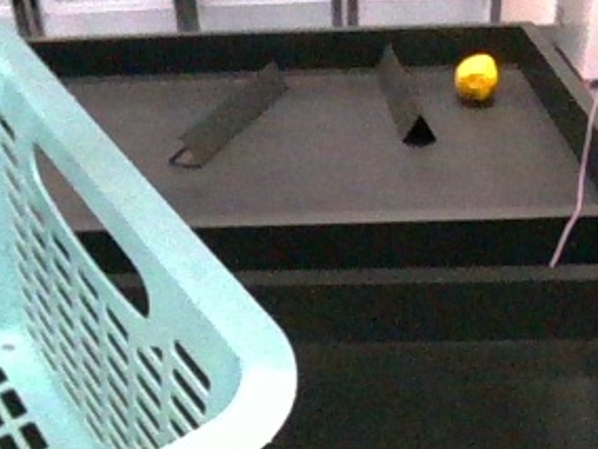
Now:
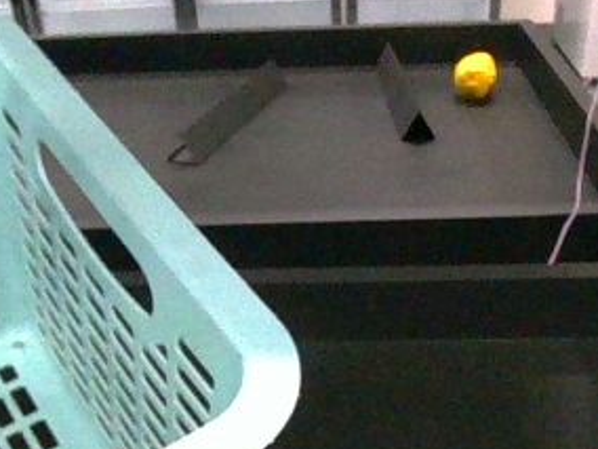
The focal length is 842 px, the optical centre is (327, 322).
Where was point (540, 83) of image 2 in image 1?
[541, 85]
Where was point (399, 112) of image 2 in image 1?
[400, 114]
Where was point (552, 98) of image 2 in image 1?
[554, 100]
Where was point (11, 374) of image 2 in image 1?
[0, 376]
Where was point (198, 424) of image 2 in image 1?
[193, 426]
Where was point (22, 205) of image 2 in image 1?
[14, 208]
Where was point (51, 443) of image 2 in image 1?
[41, 446]
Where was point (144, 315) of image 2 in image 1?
[139, 317]
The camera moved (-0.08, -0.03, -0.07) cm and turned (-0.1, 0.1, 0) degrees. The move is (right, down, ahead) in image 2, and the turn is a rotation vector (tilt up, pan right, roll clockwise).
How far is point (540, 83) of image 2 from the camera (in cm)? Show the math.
Same point in image 1: (541, 85)
Lens distortion: small
With the camera's turn undone = (541, 85) rotated by (0.1, -0.1, 0) degrees = (540, 84)
Disparity in y = 84 - 83 = 1 px, too small to triangulate
Estimated depth ≈ 134.1 cm
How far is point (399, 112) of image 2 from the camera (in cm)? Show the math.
Same point in image 1: (400, 114)
Lens distortion: small
With the camera's turn undone = (400, 114) rotated by (0.1, -0.1, 0) degrees = (399, 112)
Disparity in x = 399 - 399 = 0 px, too small to triangulate
Estimated depth ≈ 127.4 cm
